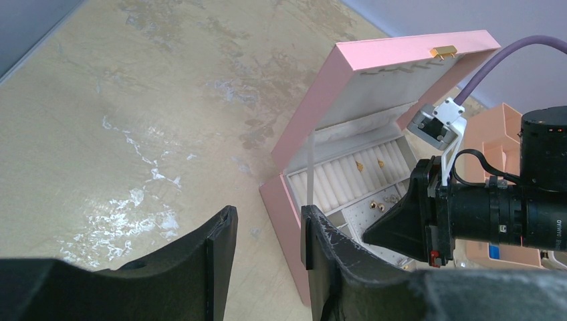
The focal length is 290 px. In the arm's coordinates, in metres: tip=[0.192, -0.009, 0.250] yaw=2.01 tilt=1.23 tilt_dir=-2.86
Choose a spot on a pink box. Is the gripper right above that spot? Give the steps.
Pink box: at (355, 116)
Where the gripper would land: (200, 246)
Gap right in the image ≈ 0.146 m
Gap up in the image ≈ 0.147 m
Image right, in the arm's axes = (cos(yaw), sin(yaw)) = (cos(2.01), sin(2.01)) = (-0.425, 0.905)
Image up, in the arm's axes = (-sin(yaw), cos(yaw)) = (-0.905, -0.425)
Move = gap right · image right + gap up · image up = 0.146 · (-0.425, 0.905) + 0.147 · (-0.905, -0.425) = (-0.195, 0.070) m
New position = tip + move = (0.192, -0.009) + (-0.195, 0.070) = (-0.003, 0.061) m
Distance to move = √((-0.195)² + 0.070²) = 0.207 m
Lined up (within 0.02 m)? 0.207 ≥ 0.02, so no
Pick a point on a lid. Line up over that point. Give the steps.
Lid: at (380, 61)
Where the gripper would land: (200, 246)
Gap right in the image ≈ 0.083 m
Gap up in the image ≈ 0.120 m
Image right, in the arm's axes = (cos(yaw), sin(yaw)) = (cos(2.01), sin(2.01)) = (-0.425, 0.905)
Image up, in the arm's axes = (-sin(yaw), cos(yaw)) = (-0.905, -0.425)
Move = gap right · image right + gap up · image up = 0.083 · (-0.425, 0.905) + 0.120 · (-0.905, -0.425) = (-0.144, 0.024) m
New position = tip + move = (0.192, -0.009) + (-0.144, 0.024) = (0.048, 0.015) m
Distance to move = √((-0.144)² + 0.024²) = 0.146 m
Lined up to begin with (within 0.02 m)? 0.146 ≥ 0.02, so no
